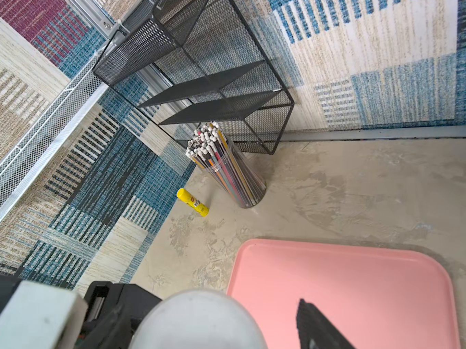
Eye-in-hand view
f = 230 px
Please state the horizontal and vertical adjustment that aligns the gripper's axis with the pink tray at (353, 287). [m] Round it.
0.19 to the right / 0.18 down
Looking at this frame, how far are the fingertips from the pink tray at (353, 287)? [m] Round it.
0.31
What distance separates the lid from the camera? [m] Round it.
0.09
